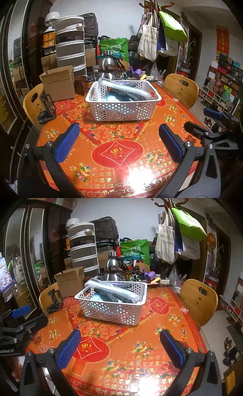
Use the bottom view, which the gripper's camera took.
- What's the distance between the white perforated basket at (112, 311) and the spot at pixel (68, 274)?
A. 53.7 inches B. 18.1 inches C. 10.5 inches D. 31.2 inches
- B.
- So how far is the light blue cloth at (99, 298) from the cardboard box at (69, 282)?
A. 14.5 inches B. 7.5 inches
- A.
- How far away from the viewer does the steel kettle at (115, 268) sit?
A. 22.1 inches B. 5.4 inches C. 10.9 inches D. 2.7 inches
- A.
